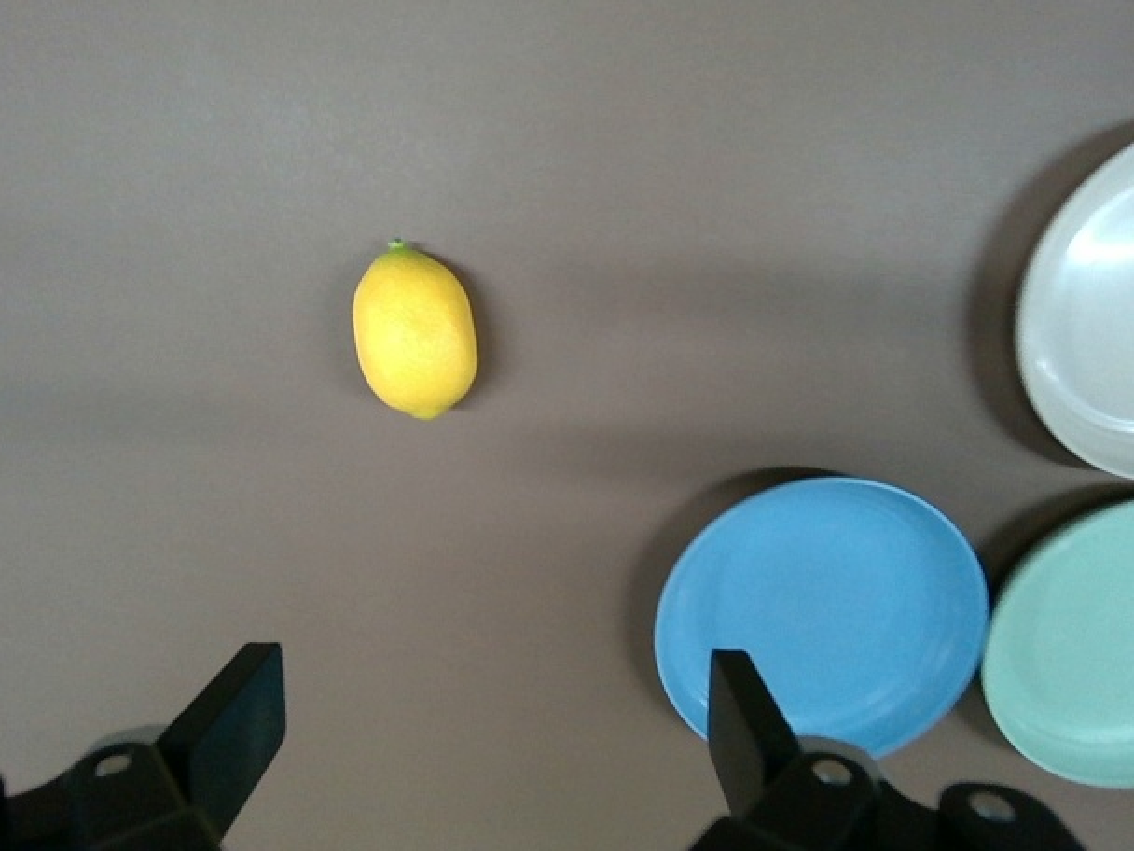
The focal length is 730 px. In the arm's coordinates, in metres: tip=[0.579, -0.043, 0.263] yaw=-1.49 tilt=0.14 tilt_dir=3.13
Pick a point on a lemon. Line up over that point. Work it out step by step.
Lemon: at (411, 310)
Spot straight below the gripper: (530, 414)
Offset right in the image ≈ -0.055 m
Offset up in the image ≈ 0.067 m
Image right, in the arm's axes = (cos(yaw), sin(yaw)) = (cos(-1.49), sin(-1.49)) = (0.081, -0.997)
Image up, in the arm's axes = (-sin(yaw), cos(yaw)) = (0.997, 0.081)
Move = offset right · image right + offset up · image up = -0.055 · (0.081, -0.997) + 0.067 · (0.997, 0.081) = (0.062, 0.060) m
Goal = tip + move = (0.579, -0.043) + (0.062, 0.060) = (0.641, 0.017) m
Length of the move = √(0.062² + 0.060²) = 0.086 m
Already lined up (within 0.02 m)? 0.086 ≥ 0.02, so no
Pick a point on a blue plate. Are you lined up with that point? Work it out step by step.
Blue plate: at (849, 590)
Spot straight below the gripper: (530, 414)
Offset right in the image ≈ 0.194 m
Offset up in the image ≈ -0.115 m
Image right, in the arm's axes = (cos(yaw), sin(yaw)) = (cos(-1.49), sin(-1.49)) = (0.081, -0.997)
Image up, in the arm's axes = (-sin(yaw), cos(yaw)) = (0.997, 0.081)
Move = offset right · image right + offset up · image up = 0.194 · (0.081, -0.997) + (-0.115) · (0.997, 0.081) = (-0.099, -0.203) m
Goal = tip + move = (0.579, -0.043) + (-0.099, -0.203) = (0.480, -0.246) m
Length of the move = √((-0.099)² + (-0.203)²) = 0.226 m
Lined up (within 0.02 m)? 0.226 ≥ 0.02, so no
